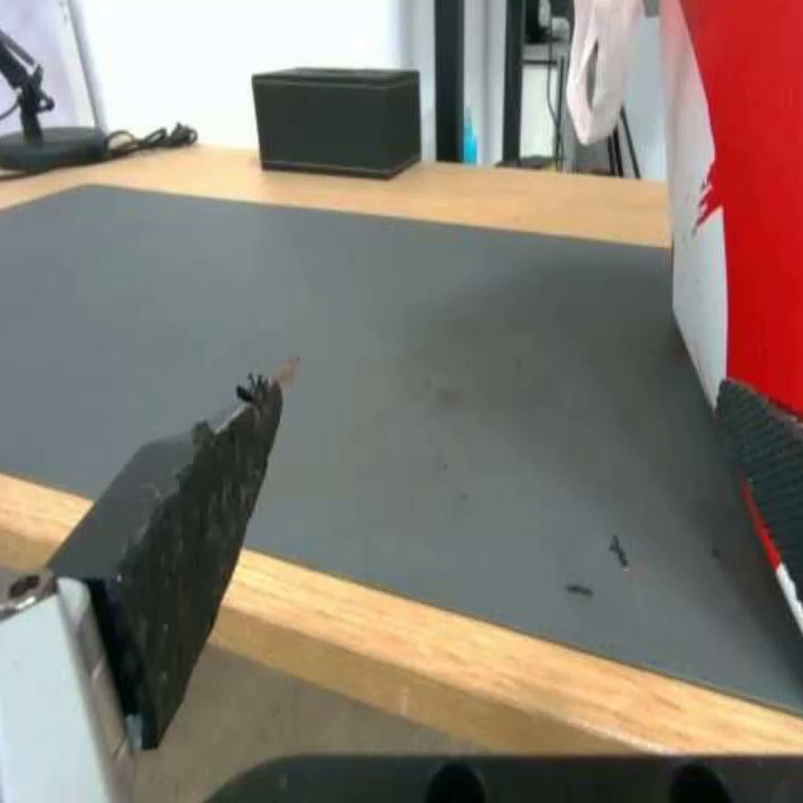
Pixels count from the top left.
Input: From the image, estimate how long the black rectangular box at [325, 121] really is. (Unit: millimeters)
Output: Approximately 225 millimeters.
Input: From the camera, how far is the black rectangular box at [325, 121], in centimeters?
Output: Approximately 72 centimeters.
